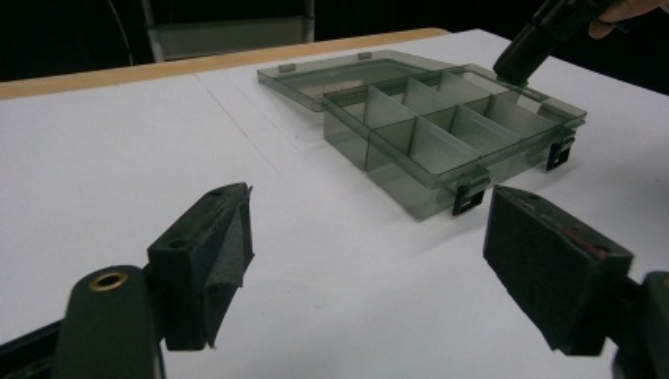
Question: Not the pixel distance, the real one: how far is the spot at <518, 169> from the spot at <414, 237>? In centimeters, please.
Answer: 12.5 centimeters

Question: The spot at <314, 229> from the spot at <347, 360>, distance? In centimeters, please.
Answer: 8.6 centimeters

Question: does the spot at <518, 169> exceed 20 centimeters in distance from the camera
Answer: Yep

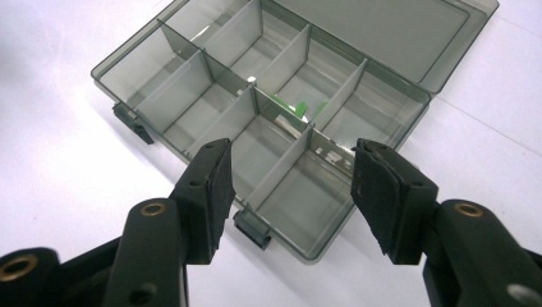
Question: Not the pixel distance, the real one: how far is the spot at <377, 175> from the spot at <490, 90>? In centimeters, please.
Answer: 20.4 centimeters

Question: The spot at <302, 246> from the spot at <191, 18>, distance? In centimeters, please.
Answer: 19.8 centimeters

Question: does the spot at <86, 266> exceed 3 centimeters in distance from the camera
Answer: Yep

